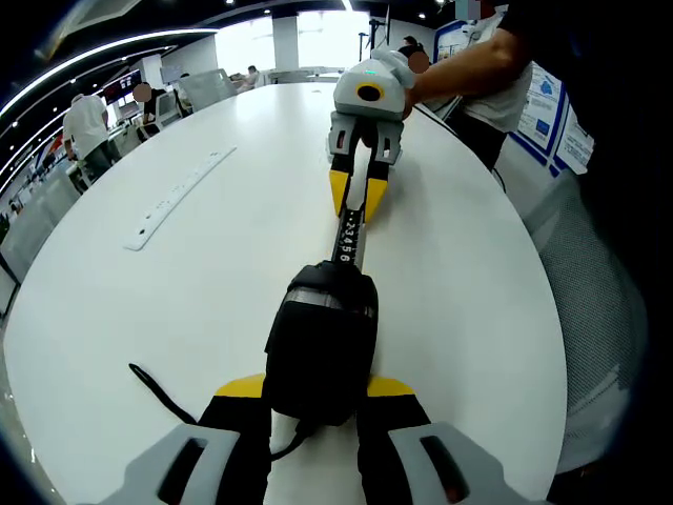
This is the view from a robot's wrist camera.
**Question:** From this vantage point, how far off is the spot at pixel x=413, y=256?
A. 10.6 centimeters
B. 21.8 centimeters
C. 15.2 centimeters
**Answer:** B.

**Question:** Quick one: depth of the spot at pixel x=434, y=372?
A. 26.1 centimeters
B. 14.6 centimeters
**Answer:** B.

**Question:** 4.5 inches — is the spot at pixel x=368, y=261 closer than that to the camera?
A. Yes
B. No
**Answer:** B.

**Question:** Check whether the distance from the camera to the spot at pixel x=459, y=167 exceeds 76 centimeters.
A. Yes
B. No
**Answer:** B.

